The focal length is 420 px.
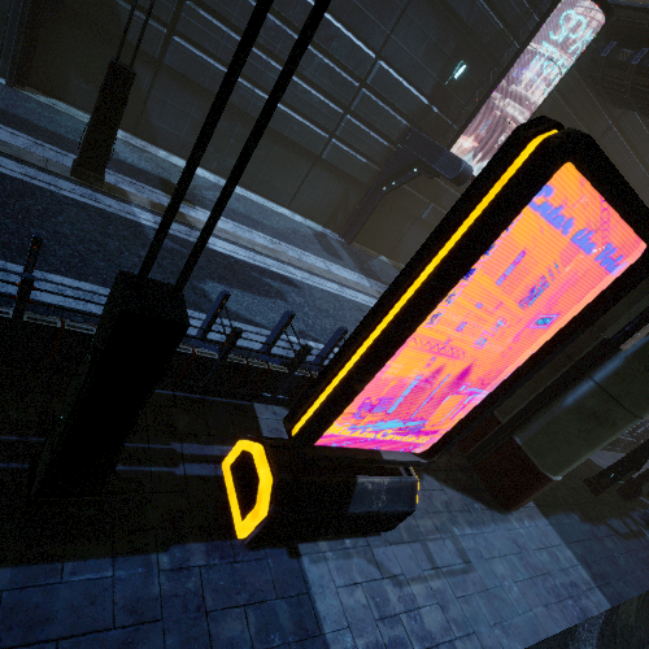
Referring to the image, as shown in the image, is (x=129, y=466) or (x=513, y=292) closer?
(x=129, y=466)

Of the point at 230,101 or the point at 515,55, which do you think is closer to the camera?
the point at 230,101

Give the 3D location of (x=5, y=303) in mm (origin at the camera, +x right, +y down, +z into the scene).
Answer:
(-4170, -276, 5224)

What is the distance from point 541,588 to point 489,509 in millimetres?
1433

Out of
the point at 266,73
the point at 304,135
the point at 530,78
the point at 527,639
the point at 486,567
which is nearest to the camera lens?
the point at 527,639

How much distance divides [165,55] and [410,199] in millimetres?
10776

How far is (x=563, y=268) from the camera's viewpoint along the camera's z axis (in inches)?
1038

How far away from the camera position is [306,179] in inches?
639

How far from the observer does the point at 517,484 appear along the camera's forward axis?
807 centimetres

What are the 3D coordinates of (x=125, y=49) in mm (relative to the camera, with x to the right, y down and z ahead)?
(-5639, -7722, 11630)

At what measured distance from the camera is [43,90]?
38.1ft

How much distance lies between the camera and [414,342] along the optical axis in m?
13.2

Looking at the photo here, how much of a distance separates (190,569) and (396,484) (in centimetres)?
272

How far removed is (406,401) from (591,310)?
4322 millimetres

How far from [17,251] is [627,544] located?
14.6 meters

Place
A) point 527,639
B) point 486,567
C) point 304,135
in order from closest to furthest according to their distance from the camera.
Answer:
point 527,639
point 486,567
point 304,135

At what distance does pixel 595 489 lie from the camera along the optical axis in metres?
11.8

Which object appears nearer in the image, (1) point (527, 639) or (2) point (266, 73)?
(1) point (527, 639)

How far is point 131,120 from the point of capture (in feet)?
41.8

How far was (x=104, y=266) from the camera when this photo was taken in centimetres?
701

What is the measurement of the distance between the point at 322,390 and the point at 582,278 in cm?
309

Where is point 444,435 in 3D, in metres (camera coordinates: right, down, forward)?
(1.55, 1.45, 5.47)

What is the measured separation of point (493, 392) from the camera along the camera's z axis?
5.11m
